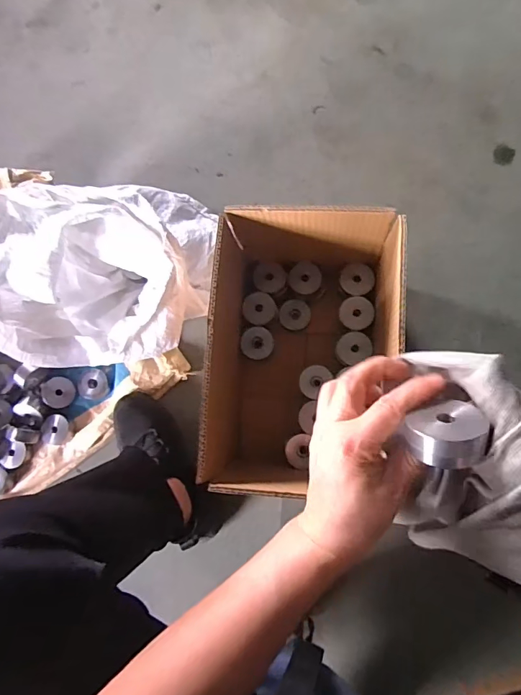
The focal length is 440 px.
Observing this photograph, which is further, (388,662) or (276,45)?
(276,45)

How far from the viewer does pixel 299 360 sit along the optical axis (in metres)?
0.690

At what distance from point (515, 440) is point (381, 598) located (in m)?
0.491

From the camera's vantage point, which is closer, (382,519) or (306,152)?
(382,519)

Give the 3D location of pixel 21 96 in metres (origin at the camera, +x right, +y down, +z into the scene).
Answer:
(-0.446, -0.467, 0.828)

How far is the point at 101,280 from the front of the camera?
72.4cm

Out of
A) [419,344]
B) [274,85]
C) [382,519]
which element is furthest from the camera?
[274,85]

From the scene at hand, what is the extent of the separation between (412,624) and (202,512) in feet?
1.094

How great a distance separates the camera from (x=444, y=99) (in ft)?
2.402

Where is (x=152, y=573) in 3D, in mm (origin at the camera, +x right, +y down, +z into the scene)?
(-143, 299, 587)

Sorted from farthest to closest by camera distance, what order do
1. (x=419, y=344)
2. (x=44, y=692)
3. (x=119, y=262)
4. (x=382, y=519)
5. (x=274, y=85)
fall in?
(x=274, y=85) → (x=419, y=344) → (x=119, y=262) → (x=44, y=692) → (x=382, y=519)

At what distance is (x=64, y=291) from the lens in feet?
2.256

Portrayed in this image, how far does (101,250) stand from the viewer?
561mm

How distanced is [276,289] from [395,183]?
0.925 ft

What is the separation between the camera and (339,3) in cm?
78.0

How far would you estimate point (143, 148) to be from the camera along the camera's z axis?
77.6 cm

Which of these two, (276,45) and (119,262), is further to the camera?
(276,45)

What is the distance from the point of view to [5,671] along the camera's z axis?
1.096ft

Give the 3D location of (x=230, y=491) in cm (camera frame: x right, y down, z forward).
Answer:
(-3.0, 14.6, 45.0)

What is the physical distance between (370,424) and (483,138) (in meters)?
0.654

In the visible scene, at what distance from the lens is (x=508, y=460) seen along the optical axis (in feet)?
0.827

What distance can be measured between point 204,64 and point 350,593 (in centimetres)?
90.0

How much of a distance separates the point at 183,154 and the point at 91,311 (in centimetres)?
31.6
